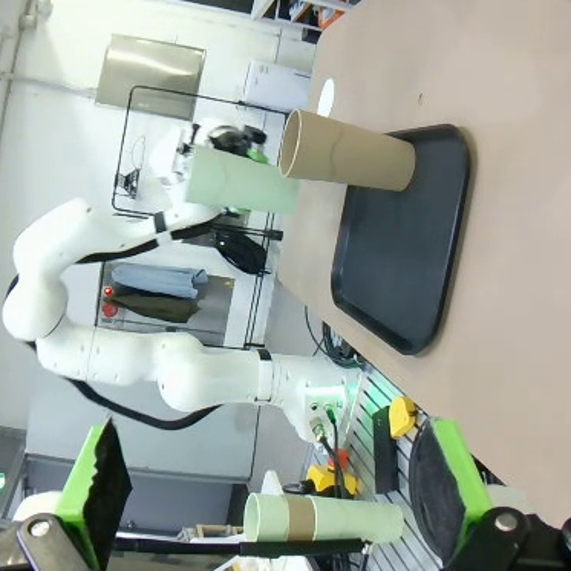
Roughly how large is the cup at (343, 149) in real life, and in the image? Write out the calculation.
True size ~ 16.7 cm
Edge pixels: (283, 142), (414, 158)
Apparent size = sqrt((414 - 283)**2 + (158 - 142)**2) = 132 px
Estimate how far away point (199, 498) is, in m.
4.822
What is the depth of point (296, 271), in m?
1.141
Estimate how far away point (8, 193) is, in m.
4.121
